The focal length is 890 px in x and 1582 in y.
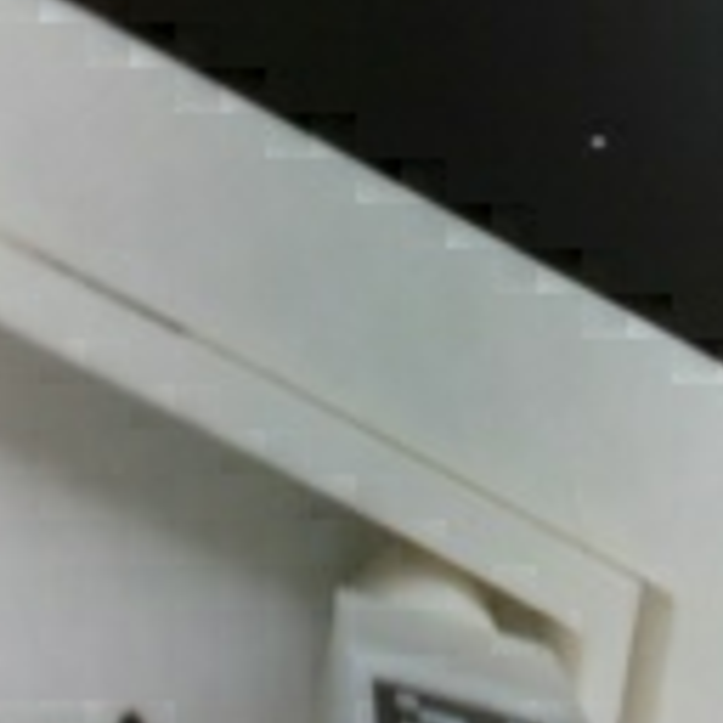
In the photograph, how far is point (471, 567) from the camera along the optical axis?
12.5 cm

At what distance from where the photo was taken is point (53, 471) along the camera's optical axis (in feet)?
0.495

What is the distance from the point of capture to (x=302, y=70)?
15.2 cm

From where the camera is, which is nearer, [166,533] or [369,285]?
[369,285]

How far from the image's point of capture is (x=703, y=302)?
6.01 inches

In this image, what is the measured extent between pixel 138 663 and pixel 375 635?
0.179 ft

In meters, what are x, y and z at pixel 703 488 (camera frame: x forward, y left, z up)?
(0.125, -0.049, -0.010)

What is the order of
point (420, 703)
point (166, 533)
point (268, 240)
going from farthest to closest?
point (166, 533) > point (268, 240) > point (420, 703)

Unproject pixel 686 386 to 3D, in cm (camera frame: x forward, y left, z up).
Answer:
(12.5, -4.6, -0.2)

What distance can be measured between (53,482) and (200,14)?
0.164 ft

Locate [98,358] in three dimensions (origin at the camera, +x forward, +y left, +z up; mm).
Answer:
(124, 36, 0)

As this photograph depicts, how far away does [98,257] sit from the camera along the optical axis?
0.405 feet

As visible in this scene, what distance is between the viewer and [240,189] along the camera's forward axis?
0.123 metres

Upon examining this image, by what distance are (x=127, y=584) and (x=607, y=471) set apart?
79mm

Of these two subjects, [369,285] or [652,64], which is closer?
[369,285]

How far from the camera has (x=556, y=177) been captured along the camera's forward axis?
0.499 feet

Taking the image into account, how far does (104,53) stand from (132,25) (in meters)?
0.030

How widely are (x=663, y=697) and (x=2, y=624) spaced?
10.5 cm

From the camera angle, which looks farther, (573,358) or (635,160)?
(635,160)

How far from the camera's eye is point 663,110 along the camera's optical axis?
0.152 m

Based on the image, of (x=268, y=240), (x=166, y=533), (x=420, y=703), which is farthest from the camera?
(x=166, y=533)

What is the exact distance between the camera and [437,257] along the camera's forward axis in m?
0.124

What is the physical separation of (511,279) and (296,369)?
0.031m
